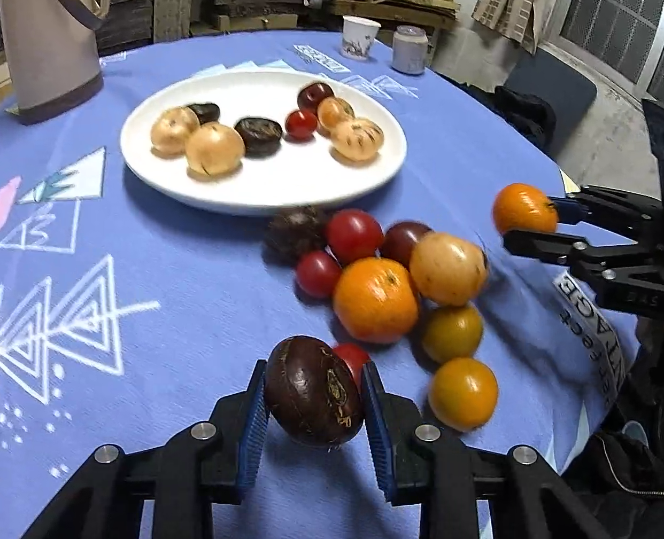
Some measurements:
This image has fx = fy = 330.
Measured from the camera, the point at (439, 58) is 62.3 inches away.
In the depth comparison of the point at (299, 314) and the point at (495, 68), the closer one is the point at (299, 314).
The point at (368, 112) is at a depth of 12.7 inches.
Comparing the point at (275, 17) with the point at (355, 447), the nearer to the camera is the point at (355, 447).
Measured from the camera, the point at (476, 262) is 5.7 inches away.
